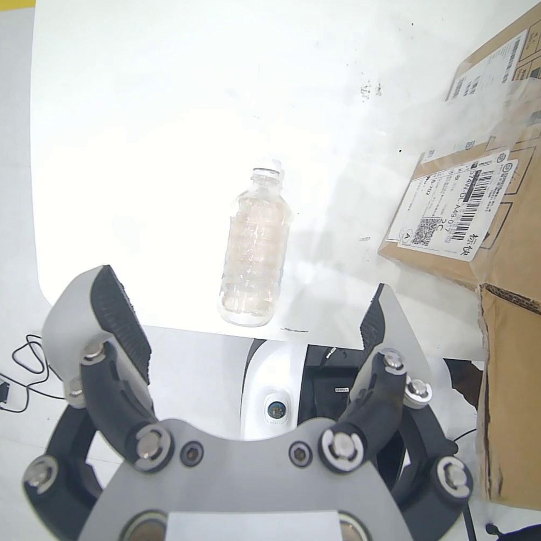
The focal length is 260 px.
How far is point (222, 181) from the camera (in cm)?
30.7
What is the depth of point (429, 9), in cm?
25.3
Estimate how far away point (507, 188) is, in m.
0.156
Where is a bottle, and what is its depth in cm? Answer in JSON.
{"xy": [259, 215], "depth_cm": 26.2}
